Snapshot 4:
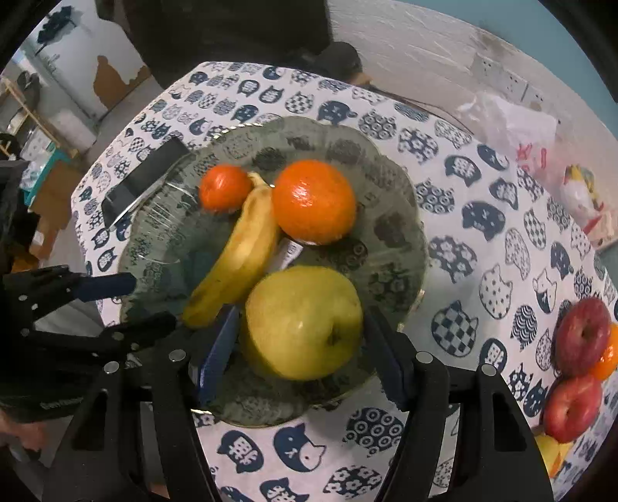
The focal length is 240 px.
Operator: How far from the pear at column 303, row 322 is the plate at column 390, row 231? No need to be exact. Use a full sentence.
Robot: The Euclidean distance from the plate at column 390, row 231 to the pear at column 303, row 322 measures 12cm.
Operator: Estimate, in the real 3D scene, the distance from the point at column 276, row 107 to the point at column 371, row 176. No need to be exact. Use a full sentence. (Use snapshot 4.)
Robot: Between the point at column 276, row 107 and the point at column 371, row 176, the distance is 18cm.
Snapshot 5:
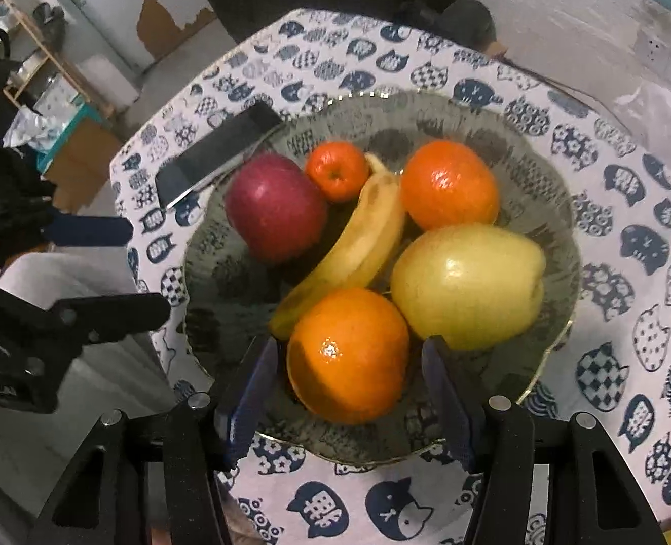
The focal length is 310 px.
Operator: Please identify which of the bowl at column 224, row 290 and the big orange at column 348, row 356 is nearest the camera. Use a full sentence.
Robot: Of the bowl at column 224, row 290 and the big orange at column 348, row 356, nearest the camera position is the big orange.
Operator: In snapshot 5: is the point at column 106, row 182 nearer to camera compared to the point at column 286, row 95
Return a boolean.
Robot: False
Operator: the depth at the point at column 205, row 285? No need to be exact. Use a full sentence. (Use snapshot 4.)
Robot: The point at column 205, row 285 lies at roughly 17cm from the camera.
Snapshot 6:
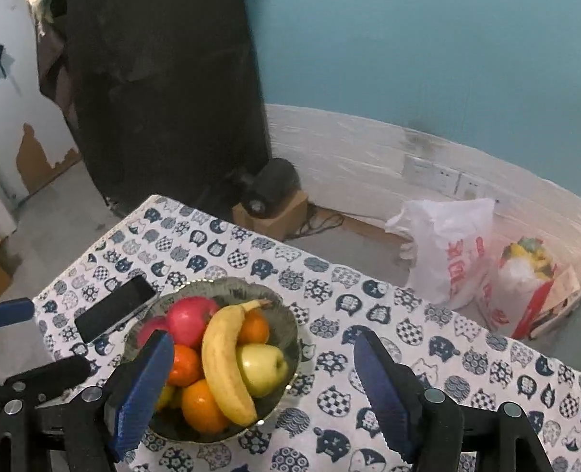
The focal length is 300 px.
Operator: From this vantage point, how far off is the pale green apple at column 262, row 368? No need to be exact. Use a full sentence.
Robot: From where the picture was taken, the pale green apple at column 262, row 368 is about 29cm away.
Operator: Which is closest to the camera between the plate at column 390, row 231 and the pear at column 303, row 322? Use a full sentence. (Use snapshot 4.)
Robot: Looking at the plate at column 390, row 231 and the pear at column 303, row 322, what sits nearer the lens is the pear.
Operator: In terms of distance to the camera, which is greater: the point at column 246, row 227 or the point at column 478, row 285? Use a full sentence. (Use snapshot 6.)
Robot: Seen from the camera, of the point at column 246, row 227 and the point at column 478, row 285 the further one is the point at column 246, row 227.
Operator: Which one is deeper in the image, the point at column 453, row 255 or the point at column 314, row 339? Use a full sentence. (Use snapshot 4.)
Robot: When the point at column 314, row 339 and the point at column 453, row 255 are compared by camera distance, the farther is the point at column 453, row 255.
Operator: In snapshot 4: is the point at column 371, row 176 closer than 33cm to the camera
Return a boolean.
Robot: True
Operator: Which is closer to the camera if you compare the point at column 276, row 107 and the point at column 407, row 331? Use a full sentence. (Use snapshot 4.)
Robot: Of the point at column 276, row 107 and the point at column 407, row 331, the camera is closer to the point at column 407, row 331.
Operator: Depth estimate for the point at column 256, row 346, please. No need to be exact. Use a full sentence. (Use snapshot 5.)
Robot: In camera coordinates, the point at column 256, row 346 has a depth of 11cm.
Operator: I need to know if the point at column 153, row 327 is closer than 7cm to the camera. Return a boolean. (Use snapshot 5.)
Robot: False
